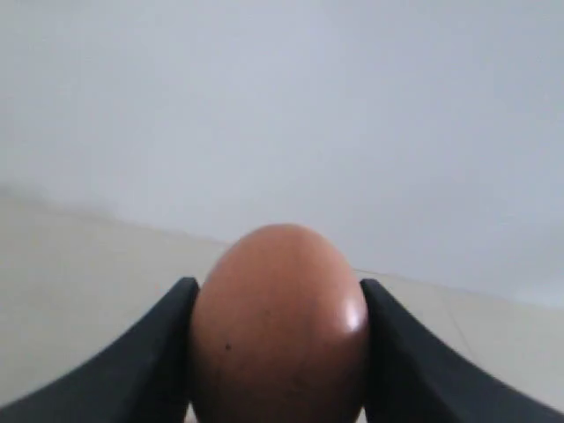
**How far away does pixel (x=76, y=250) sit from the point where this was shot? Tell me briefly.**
Pixel (x=76, y=250) sits 45.0 cm from the camera.

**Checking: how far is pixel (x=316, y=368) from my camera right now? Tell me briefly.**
The range from the camera to pixel (x=316, y=368) is 9.0 cm.

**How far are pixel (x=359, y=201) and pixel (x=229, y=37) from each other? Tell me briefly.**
A straight line from pixel (x=359, y=201) to pixel (x=229, y=37) would be 24.7 cm long.

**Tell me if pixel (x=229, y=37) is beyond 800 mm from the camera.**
no

